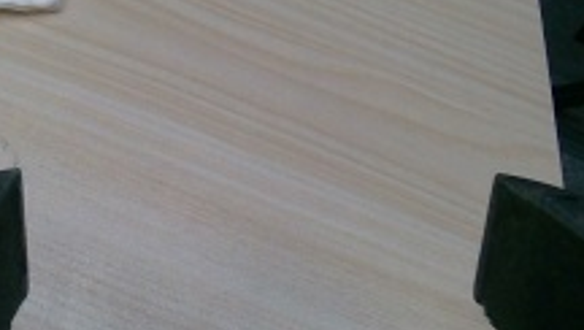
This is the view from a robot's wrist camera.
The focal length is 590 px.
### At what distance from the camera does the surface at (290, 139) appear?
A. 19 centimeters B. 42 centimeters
A

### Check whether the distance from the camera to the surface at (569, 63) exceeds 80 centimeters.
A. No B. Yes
B

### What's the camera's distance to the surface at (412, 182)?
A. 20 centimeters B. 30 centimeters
A

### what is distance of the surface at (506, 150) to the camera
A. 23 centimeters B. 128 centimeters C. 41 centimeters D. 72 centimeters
A

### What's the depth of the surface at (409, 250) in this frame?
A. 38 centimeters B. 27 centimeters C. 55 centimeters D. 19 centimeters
D

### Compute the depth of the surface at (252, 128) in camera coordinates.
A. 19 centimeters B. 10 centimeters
A

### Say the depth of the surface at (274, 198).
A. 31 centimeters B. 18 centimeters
B

